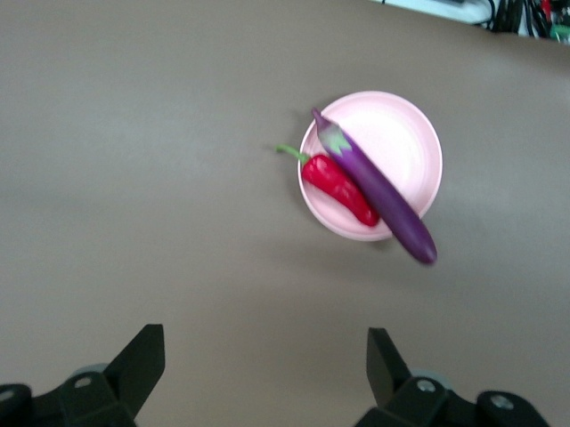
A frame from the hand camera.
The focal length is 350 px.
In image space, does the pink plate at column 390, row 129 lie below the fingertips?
No

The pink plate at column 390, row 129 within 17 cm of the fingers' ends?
No

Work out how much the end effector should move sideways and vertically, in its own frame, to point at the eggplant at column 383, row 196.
13.2 cm right, 6.5 cm up

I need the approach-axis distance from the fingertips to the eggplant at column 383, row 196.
Approximately 28.4 cm

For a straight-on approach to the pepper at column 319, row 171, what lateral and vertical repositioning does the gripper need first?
5.0 cm right, 9.7 cm up

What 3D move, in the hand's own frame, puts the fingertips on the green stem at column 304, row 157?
3.1 cm right, 11.4 cm up, 29.9 cm forward

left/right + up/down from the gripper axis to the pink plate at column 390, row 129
15.5 cm right, 15.8 cm up

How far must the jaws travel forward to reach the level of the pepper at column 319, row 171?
Approximately 29.1 cm

